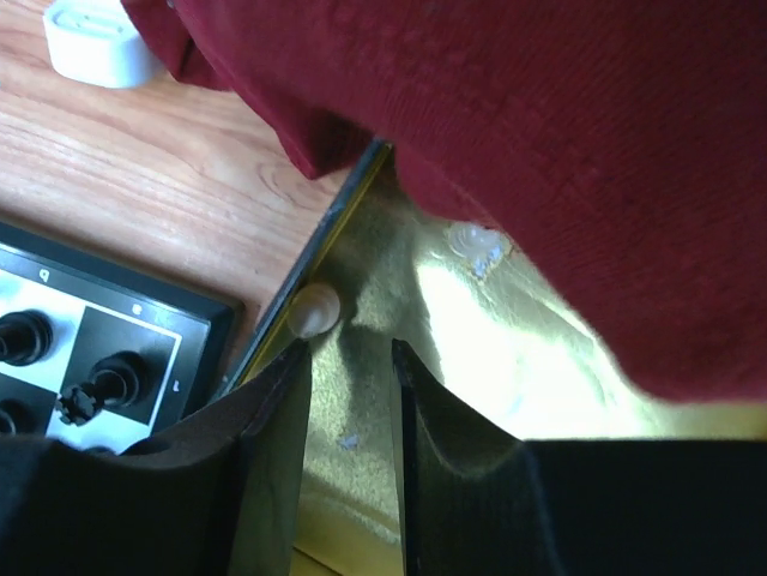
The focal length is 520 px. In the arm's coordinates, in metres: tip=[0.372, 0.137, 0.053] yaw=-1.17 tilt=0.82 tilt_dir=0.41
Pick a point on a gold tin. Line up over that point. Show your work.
Gold tin: at (442, 348)
Going straight down, the gripper lands at: (354, 337)
Offset right in the picture ≈ 0.030 m
Offset up in the picture ≈ -0.004 m
Picture right, in the arm's axes = (cos(yaw), sin(yaw)) = (cos(-1.17), sin(-1.17)) = (0.390, -0.921)
Picture up, in the arm's axes = (-sin(yaw), cos(yaw)) = (0.921, 0.390)
Move = offset right × picture right + offset up × picture up = 0.030 × (0.390, -0.921) + (-0.004) × (0.921, 0.390) = (0.008, -0.029) m
New position = tip + move = (0.372, 0.137) + (0.008, -0.029) = (0.380, 0.108) m
Length of the move = √(0.008² + (-0.029)²) = 0.030 m
Lined up to begin with (within 0.02 m)? 0.030 ≥ 0.02, so no
